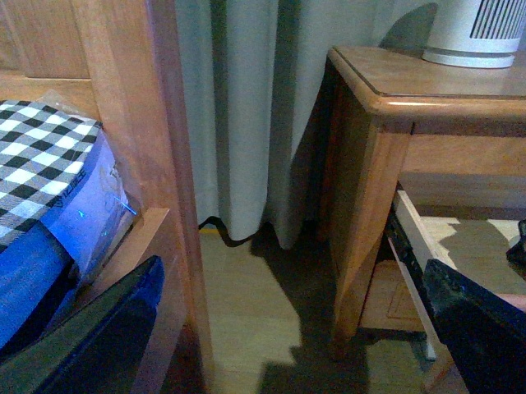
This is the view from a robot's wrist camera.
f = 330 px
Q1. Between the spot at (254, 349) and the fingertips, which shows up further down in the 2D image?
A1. the spot at (254, 349)

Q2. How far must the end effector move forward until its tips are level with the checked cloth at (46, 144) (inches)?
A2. 5.8

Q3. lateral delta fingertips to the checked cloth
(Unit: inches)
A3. 6.5 to the left

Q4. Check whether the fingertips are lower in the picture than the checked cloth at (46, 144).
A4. yes

